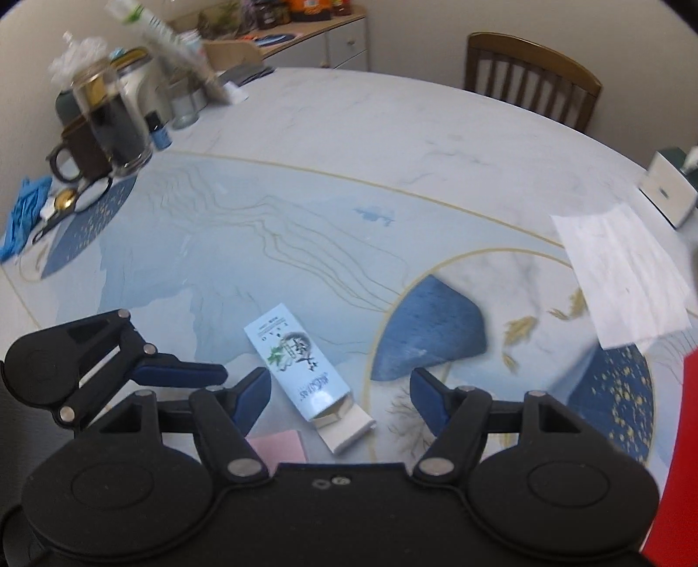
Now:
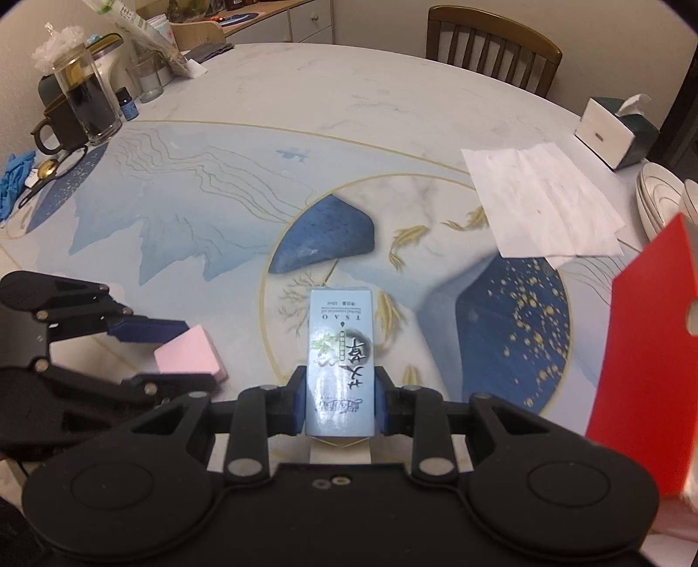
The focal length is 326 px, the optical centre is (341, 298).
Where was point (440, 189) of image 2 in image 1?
[541, 268]
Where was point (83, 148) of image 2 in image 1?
[107, 179]
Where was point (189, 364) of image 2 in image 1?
hidden
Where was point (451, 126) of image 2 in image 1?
[535, 185]
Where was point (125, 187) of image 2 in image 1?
[163, 239]
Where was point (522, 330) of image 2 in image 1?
[619, 426]
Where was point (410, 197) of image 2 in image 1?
[514, 279]
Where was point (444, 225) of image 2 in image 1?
[550, 314]
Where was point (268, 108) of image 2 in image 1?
[331, 150]
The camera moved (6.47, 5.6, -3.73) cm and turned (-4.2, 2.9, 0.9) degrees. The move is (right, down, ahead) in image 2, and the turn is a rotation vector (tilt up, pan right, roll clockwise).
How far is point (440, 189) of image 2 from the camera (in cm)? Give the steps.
In image 1: (541, 268)
Lens distortion: too large to triangulate
Depth by eye ≈ 28.2 cm
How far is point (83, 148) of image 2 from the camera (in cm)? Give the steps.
In image 1: (107, 179)
Lens distortion: too large to triangulate
Depth by eye ≈ 37.8 cm
